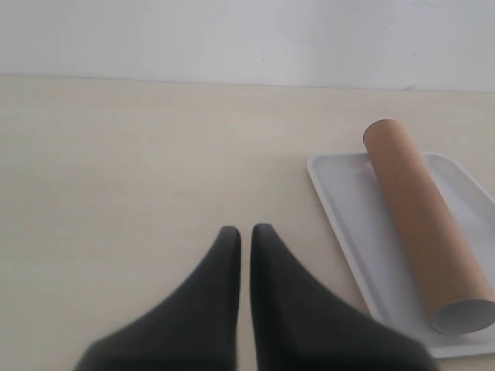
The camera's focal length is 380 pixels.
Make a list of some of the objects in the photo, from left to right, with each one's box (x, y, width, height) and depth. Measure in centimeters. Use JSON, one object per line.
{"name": "white tray", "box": [308, 153, 187, 205], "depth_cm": 44.5}
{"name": "brown cardboard tube", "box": [363, 120, 132, 215], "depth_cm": 27.8}

